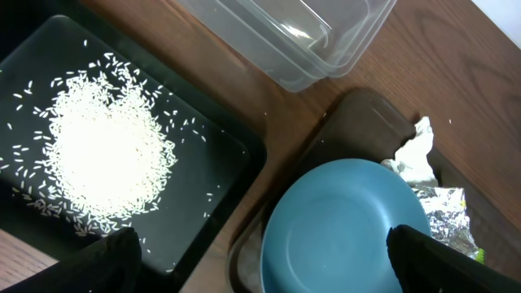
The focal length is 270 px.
I'm aiming for the brown tray at (366,130): left or right from here? Reply in plain English.
I'm going with right.
Does the TCP fall short of the brown tray at (366,130) after 56 centimeters along its heading?
no
